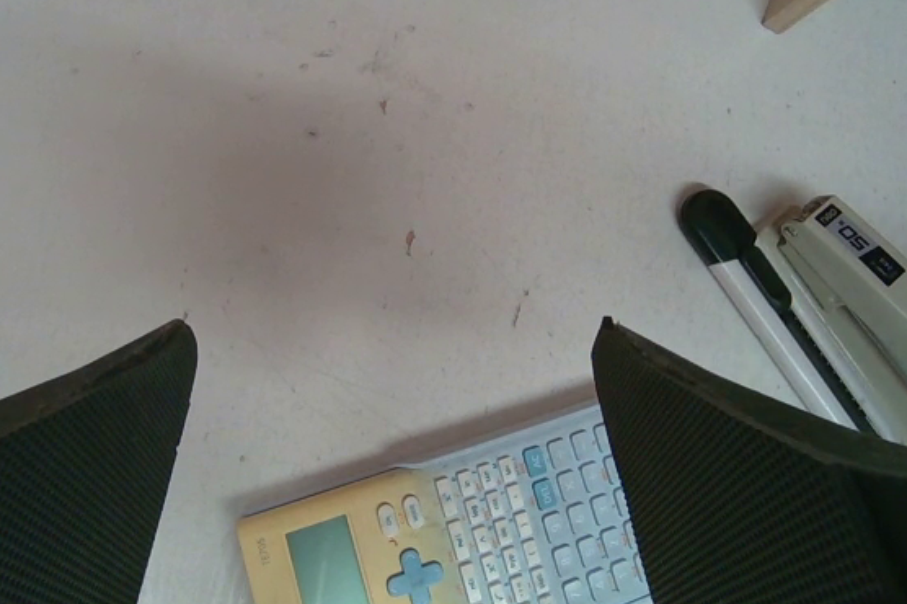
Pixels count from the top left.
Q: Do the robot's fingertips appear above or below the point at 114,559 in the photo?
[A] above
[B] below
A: A
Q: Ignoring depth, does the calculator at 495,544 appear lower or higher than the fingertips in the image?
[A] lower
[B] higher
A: A
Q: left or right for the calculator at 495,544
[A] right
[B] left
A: A
